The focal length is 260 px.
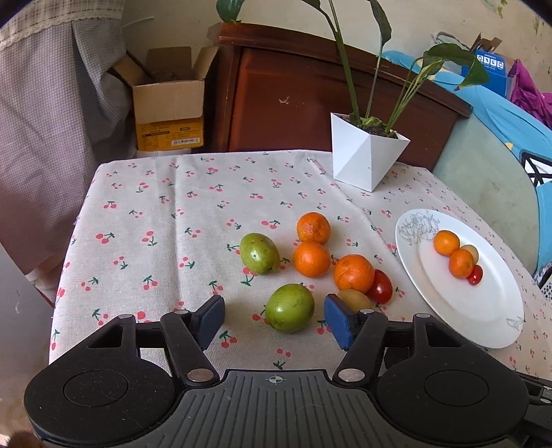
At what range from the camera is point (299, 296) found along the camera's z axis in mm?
152

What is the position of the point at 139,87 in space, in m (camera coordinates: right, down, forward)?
(-0.225, -0.246, 0.324)

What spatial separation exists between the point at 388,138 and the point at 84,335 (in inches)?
13.79

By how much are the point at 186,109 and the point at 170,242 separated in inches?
11.49

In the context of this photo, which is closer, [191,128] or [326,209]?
[326,209]

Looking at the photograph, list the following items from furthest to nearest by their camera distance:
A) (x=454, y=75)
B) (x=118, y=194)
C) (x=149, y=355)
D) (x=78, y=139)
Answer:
(x=454, y=75), (x=78, y=139), (x=118, y=194), (x=149, y=355)

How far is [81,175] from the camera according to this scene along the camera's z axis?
30.3 cm

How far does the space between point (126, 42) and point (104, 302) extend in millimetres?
663

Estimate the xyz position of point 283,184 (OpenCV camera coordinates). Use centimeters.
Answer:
(0.8, -6.2, 29.7)

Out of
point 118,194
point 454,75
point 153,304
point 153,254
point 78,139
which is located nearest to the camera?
point 153,304

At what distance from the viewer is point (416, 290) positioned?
209mm

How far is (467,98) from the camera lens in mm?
365

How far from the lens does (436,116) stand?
0.373m

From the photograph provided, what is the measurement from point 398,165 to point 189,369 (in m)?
0.478

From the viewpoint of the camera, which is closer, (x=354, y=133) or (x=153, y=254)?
(x=153, y=254)

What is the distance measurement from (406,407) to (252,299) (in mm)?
139

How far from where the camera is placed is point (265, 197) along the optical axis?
269 mm

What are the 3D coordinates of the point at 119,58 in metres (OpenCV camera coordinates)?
(-0.276, -0.317, 0.306)

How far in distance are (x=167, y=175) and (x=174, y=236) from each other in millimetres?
99

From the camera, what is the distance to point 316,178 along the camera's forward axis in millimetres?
326

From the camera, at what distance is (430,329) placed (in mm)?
82

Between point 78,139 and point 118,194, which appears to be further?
point 78,139

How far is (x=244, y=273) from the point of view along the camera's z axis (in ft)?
0.624
